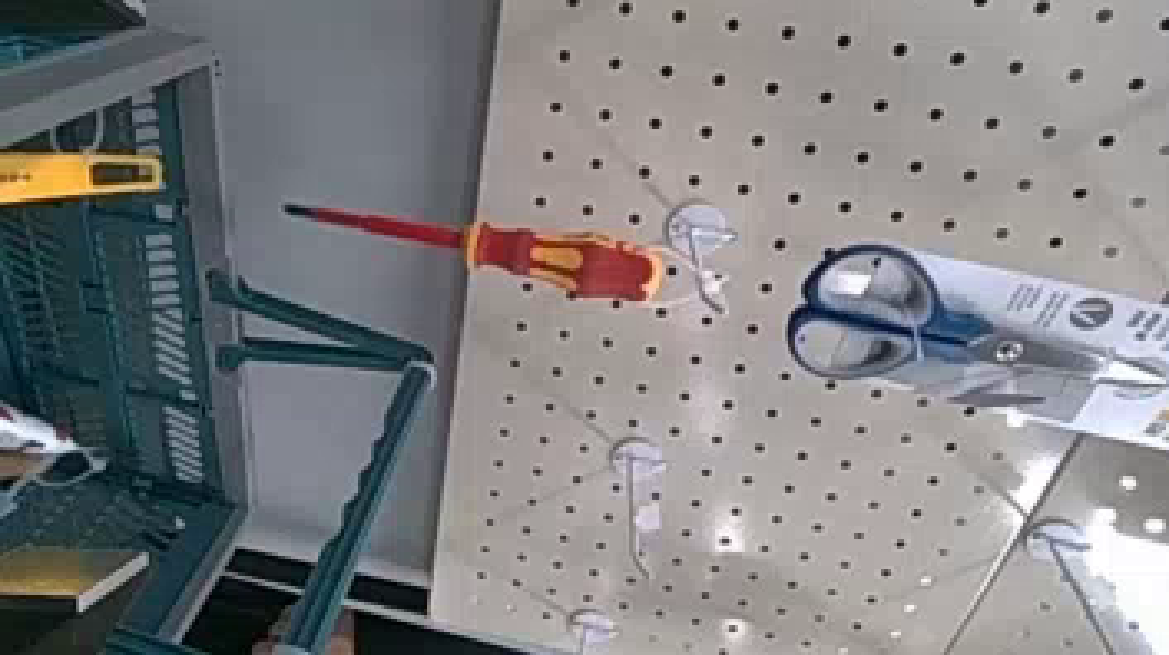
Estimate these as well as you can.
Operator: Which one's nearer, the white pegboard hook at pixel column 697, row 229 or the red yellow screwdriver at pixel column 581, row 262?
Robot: Looks like the red yellow screwdriver.
